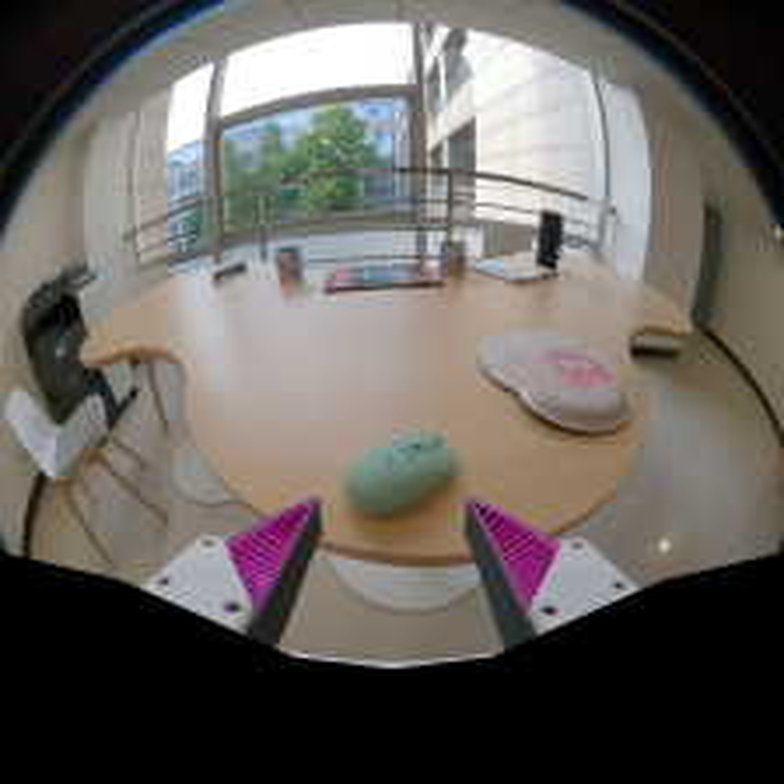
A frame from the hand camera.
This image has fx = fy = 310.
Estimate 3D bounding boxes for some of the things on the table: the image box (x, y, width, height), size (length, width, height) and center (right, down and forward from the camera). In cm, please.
1. green computer mouse: [343, 430, 115, 84]; [9.6, 4.8, 3.1]; [0.9, 6.9, 24.7] cm

